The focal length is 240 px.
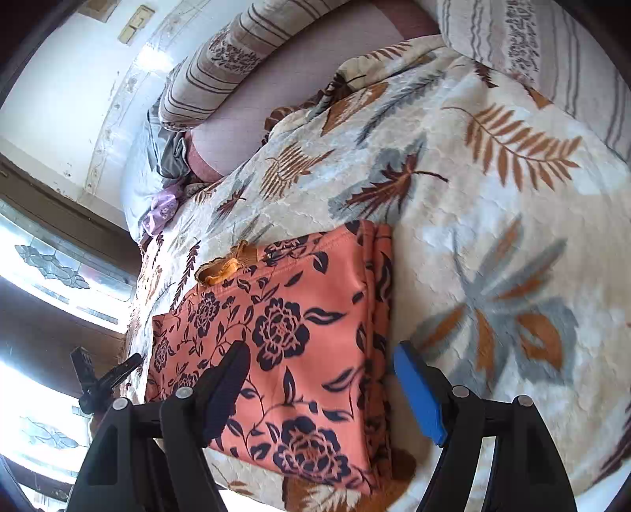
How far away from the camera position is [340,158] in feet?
1.048

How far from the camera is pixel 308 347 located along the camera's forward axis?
199 millimetres

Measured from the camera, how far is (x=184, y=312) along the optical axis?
39.3 cm

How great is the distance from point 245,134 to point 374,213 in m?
0.490

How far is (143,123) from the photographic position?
24.05 inches

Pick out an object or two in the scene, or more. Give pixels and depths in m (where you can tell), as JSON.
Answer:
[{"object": "striped bolster", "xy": [236, 51]}, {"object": "leaf-patterned blanket", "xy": [492, 220], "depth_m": 0.160}, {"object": "window", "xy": [40, 256]}]

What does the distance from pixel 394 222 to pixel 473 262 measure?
3.45 inches

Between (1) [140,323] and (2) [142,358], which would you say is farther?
(1) [140,323]

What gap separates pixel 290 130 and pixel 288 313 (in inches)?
17.12

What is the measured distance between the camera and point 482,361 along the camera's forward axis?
12.7cm

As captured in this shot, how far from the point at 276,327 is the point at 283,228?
0.157m

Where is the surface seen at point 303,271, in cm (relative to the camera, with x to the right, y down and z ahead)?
(-1.6, -0.6, 24.1)

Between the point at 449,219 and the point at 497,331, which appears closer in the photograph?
the point at 497,331

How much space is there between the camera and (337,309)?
0.196 meters

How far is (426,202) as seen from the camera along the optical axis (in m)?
0.205

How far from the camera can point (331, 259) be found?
223 mm

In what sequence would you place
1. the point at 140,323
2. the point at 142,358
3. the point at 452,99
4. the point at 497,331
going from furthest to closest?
the point at 140,323 → the point at 142,358 → the point at 452,99 → the point at 497,331

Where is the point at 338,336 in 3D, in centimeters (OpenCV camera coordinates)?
(1.4, 4.6, 18.5)
